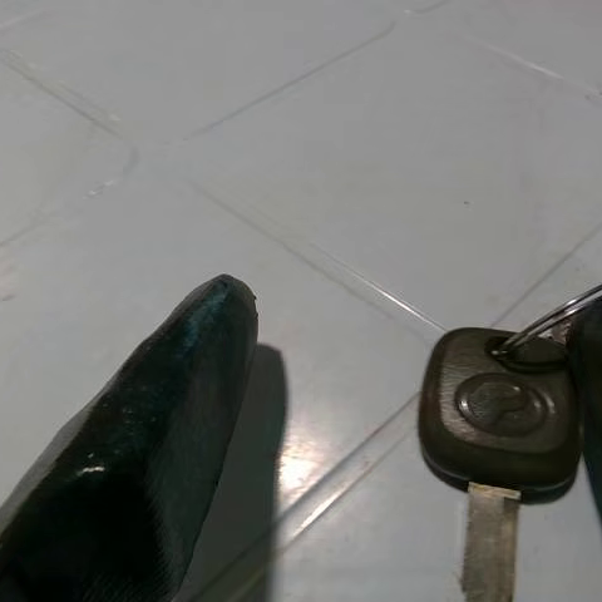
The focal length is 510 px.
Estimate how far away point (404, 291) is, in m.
0.127
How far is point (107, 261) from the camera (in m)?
0.131
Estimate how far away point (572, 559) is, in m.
0.091
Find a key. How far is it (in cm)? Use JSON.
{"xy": [498, 413], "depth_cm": 9.7}
